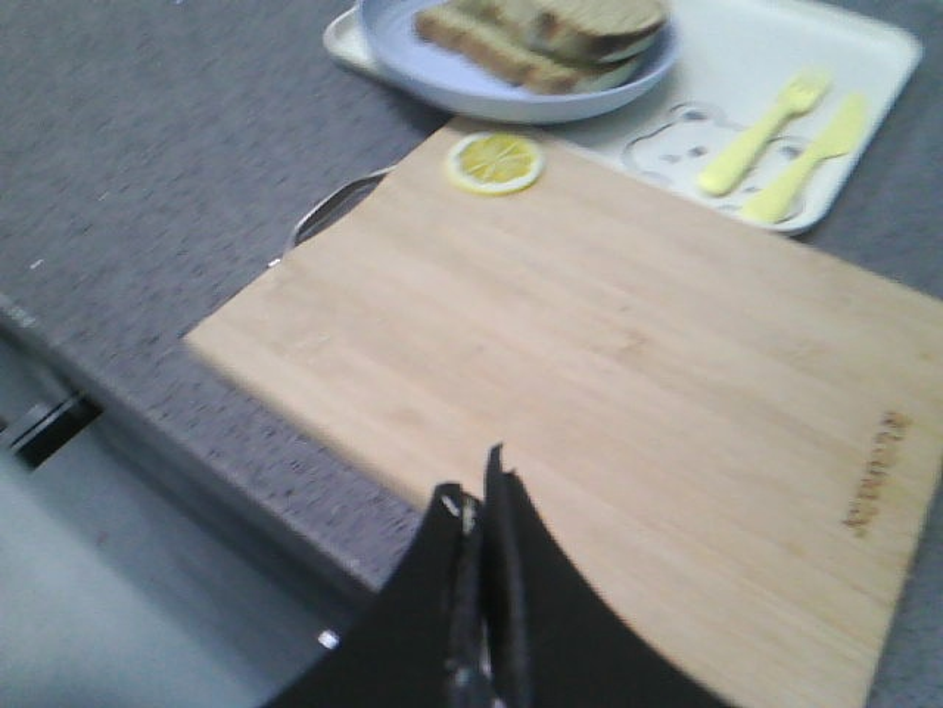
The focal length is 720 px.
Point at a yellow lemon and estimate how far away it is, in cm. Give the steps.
Position in the image: (489, 162)
Opposite edges: (445, 162), (542, 162)
Size in pixels = 542 - 445 = 97 px
True size ≈ 6.0 cm
Distance from the camera = focal length · true size / size in pixels = 720 · 6.0 / 97 = 44.5 cm
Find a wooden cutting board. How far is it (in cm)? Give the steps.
Position in the image: (712, 397)
Opposite edges: (274, 267), (917, 536)
Size in pixels = √((917 - 274)² + (536 - 267)²) = 697 px
True size ≈ 32.4 cm
Distance from the camera = focal length · true size / size in pixels = 720 · 32.4 / 697 = 33.5 cm
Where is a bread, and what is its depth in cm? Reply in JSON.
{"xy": [447, 25], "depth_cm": 50.7}
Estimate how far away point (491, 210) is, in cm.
42.3
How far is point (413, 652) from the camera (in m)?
0.07
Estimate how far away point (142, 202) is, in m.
0.45
